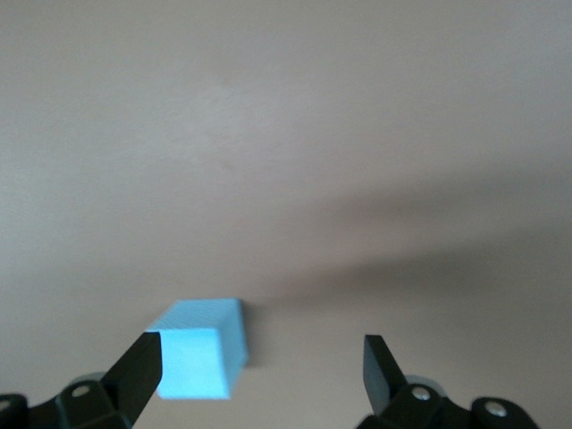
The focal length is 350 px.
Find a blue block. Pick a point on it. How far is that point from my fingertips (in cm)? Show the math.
Where the fingertips would meet: at (265, 341), depth ≈ 16.4 cm
Blue block: at (201, 357), depth ≈ 25.6 cm
Forward = object depth - fingertip depth = 25.6 - 16.4 = 9.2 cm
Right of the fingertips ≈ -5.4 cm
Down from the fingertips ≈ 4.6 cm
Total distance = √(forward² + right² + down²) = √(9.2² + (-5.4)² + 4.6²) = 11.6 cm
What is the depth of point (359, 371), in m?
0.314
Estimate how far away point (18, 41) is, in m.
0.304
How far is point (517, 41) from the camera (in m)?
0.254
